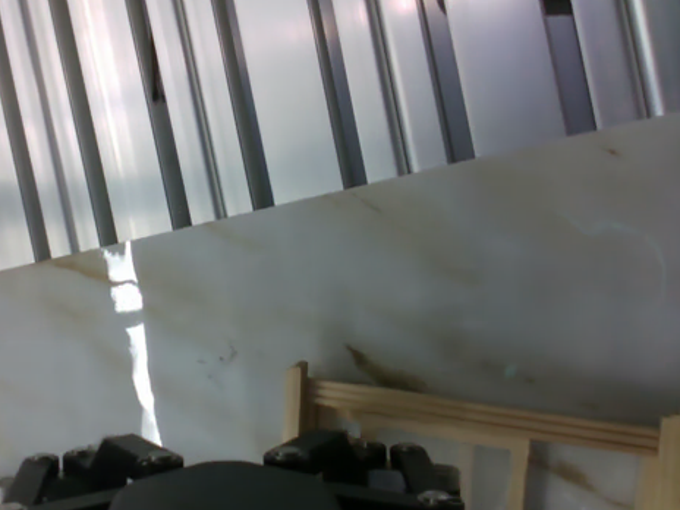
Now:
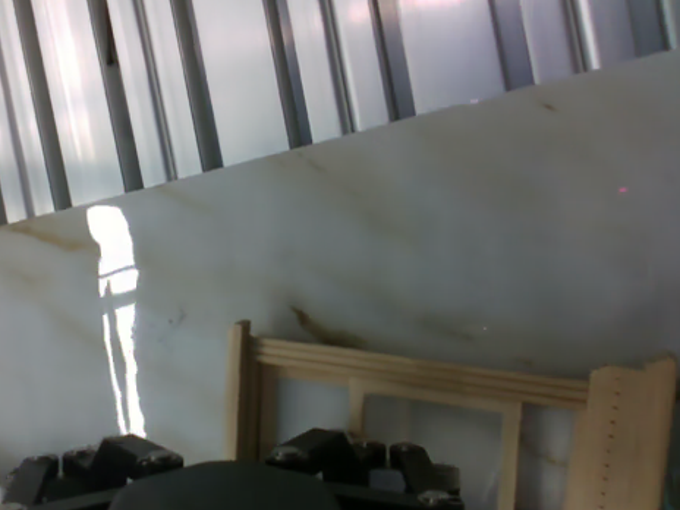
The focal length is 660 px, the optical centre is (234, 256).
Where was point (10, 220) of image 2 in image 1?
[54, 255]
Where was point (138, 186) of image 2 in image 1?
[186, 223]
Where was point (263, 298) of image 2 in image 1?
[316, 336]
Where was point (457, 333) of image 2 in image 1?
[520, 375]
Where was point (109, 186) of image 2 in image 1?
[155, 219]
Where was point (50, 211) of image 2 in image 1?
[95, 247]
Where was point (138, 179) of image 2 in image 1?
[186, 215]
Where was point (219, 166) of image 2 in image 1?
[270, 205]
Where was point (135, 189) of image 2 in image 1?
[183, 226]
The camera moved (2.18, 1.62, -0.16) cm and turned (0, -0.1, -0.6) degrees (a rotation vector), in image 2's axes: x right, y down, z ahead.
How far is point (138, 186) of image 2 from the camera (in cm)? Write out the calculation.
Same point in image 1: (186, 223)
Lens distortion: small
Without the rotation = (186, 223) rotated by (0, 0.1, 0.6) degrees = (188, 223)
Disparity in x = 188 - 138 = 50 px
Pixels from centre = 188 - 234 = -46 px
Depth = (focal length * move right - pixels from centre * move ahead) / disparity = (660 * 2.18 - (-46) * (-0.16)) / 50 = (1438.8 - 7.36) / 50 = 1431.44 / 50 = 28.6 cm
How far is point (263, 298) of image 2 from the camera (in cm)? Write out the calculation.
Same point in image 1: (316, 336)
Lens distortion: small
Without the rotation = (316, 336) rotated by (0, 0.1, 0.6) degrees = (316, 337)
Disparity in x = 316 - 263 = 53 px
Pixels from centre = 316 - 234 = 82 px
Depth = (focal length * move right - pixels from centre * move ahead) / disparity = (660 * 2.18 - 82 * (-0.16)) / 53 = (1438.8 - (-13.12)) / 53 = 1451.92 / 53 = 27.4 cm
